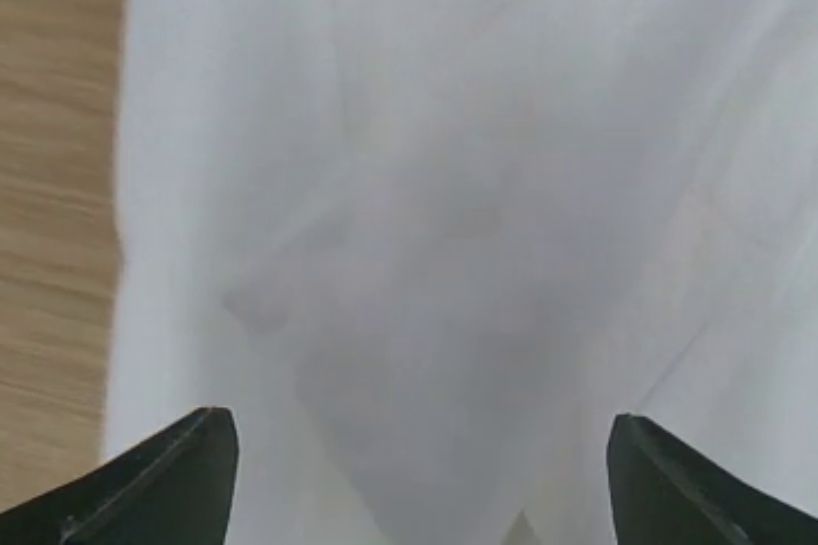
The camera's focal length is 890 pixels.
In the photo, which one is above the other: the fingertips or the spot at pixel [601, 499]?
The fingertips.

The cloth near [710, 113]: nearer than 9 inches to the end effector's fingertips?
Yep.

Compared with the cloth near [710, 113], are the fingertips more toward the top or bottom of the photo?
Bottom.

